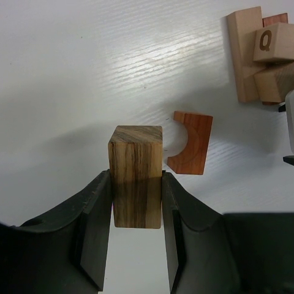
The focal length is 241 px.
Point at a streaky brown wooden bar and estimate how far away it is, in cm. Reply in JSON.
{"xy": [136, 147], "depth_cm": 12.8}
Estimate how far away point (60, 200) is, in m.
0.241
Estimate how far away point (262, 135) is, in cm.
28.1
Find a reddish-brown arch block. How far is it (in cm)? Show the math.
Position in the image: (189, 142)
Endpoints: (185, 174), (193, 113)
Size in the image = √((193 − 185)² + (174 − 113)²) = 62 px
Physical size ≈ 6.1 cm
Distance from the camera = focal length × physical size ÷ size in the image = 241 × 6.1 ÷ 62 = 23.7 cm
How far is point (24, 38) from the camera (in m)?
0.204
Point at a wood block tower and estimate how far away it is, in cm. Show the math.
Position in the image: (264, 55)
Endpoints: (265, 17), (275, 104)
Size in the image = √((275 − 265)² + (104 − 17)²) = 88 px
Physical size ≈ 8.8 cm
Distance from the camera = focal length × physical size ÷ size in the image = 241 × 8.8 ÷ 88 = 24.1 cm
